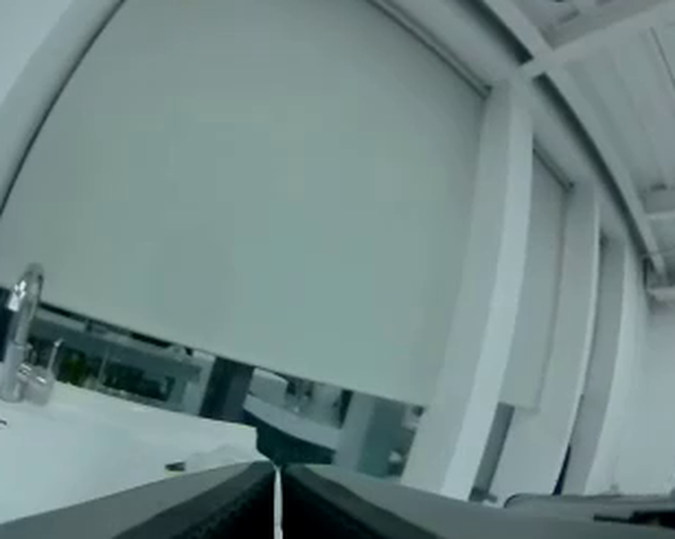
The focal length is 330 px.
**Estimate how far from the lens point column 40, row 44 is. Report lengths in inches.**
approximately 18.9 in

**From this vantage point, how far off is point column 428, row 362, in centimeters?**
approximately 125.7 cm

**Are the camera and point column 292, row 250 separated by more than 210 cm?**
nope

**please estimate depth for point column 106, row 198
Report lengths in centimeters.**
approximately 69.5 cm

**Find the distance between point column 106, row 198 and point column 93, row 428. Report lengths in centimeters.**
approximately 55.4 cm

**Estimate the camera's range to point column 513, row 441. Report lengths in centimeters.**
approximately 177.2 cm

